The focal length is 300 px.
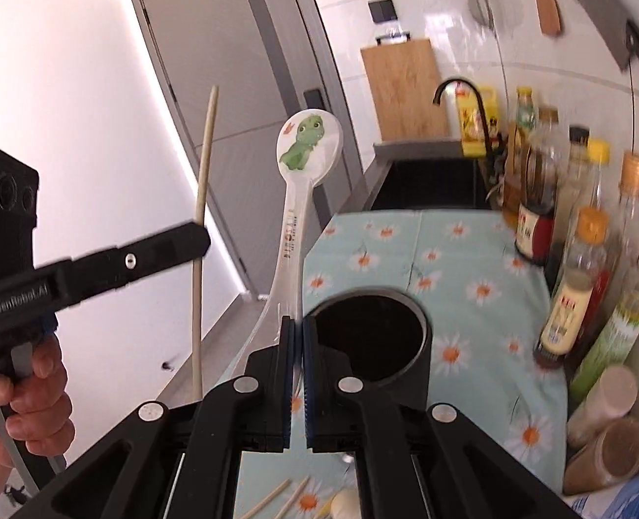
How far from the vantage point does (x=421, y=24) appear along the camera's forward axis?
743 mm

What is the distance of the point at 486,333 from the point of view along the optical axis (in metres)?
0.361

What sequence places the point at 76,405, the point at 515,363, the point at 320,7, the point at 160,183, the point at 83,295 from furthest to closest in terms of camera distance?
the point at 160,183, the point at 76,405, the point at 320,7, the point at 515,363, the point at 83,295

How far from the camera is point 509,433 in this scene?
24.0 cm

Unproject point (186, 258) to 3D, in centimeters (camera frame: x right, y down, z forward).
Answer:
(-6.3, 0.0, 13.4)

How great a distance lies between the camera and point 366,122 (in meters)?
1.056

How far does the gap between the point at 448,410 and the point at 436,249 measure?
51.4 cm

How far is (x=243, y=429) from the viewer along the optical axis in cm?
6.7

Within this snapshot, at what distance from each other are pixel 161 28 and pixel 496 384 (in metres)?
1.787

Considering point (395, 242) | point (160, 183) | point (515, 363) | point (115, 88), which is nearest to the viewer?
point (515, 363)

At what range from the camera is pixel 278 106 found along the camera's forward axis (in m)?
1.152

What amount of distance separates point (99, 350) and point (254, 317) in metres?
0.985

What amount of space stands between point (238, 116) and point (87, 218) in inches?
33.19

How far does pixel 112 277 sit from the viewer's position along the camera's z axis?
0.345 feet

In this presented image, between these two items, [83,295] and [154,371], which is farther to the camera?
[154,371]

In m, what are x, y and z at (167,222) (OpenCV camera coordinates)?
(-0.807, -0.194, 1.457)

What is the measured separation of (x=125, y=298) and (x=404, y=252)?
1324 mm

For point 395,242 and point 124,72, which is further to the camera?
point 124,72

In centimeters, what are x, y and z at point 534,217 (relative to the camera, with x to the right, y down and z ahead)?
(34.6, -6.4, 39.1)

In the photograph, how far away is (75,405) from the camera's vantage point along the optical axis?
3.134 ft

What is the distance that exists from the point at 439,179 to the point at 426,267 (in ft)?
1.991

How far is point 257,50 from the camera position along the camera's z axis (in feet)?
3.333

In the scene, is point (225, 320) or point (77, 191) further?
point (225, 320)
